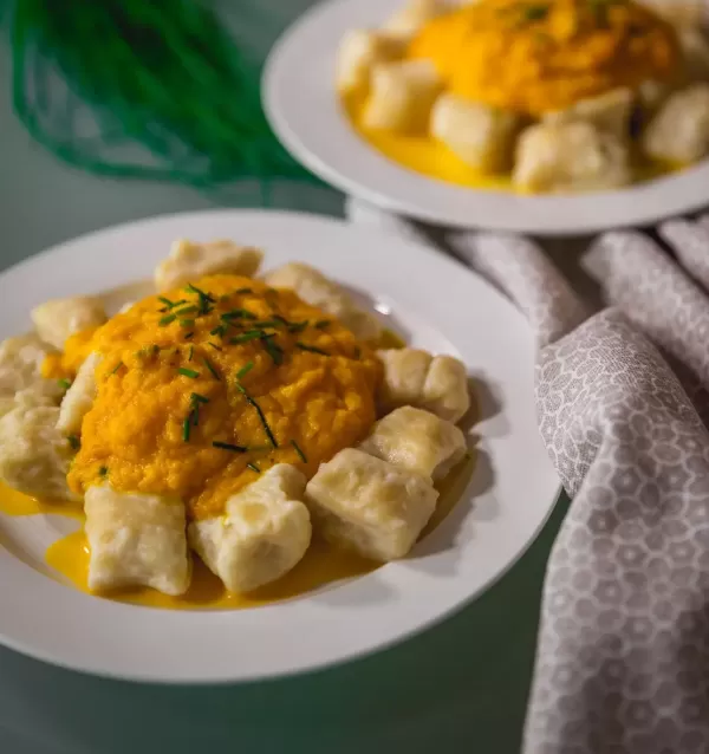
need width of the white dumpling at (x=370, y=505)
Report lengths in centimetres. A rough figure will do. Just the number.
4
